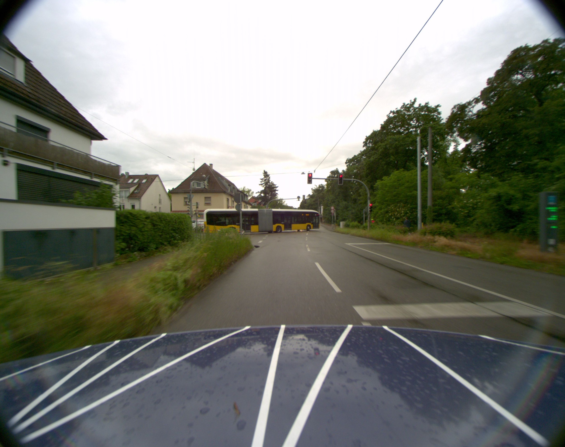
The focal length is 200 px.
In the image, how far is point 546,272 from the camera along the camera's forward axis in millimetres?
5692

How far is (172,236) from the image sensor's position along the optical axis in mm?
10736

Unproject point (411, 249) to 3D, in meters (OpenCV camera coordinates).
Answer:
(7.42, 1.38, 11.54)

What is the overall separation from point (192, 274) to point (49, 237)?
376 centimetres

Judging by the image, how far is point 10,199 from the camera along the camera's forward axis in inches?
297

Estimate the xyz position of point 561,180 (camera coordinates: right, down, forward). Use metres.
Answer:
(13.99, -2.29, 9.99)

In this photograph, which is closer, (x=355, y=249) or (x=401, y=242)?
(x=355, y=249)

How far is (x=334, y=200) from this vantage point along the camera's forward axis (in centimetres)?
5881

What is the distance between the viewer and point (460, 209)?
1766 cm

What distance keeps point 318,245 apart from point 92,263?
11123mm

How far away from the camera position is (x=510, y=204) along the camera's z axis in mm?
11792

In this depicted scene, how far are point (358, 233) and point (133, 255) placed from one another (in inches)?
705

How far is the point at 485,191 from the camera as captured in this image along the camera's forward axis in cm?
1294

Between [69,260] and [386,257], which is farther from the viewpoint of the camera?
[386,257]

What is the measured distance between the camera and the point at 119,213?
786cm

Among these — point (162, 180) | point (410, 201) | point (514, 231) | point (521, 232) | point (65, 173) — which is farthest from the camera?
point (162, 180)

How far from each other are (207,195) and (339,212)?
95.6 ft

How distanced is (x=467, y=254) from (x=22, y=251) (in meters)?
14.1

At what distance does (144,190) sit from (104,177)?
32.2 meters

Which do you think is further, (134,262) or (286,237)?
(286,237)

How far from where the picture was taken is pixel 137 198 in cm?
3783

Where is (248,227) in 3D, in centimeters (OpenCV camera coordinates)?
(-501, 26, 2803)

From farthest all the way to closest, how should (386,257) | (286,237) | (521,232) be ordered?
(286,237), (521,232), (386,257)
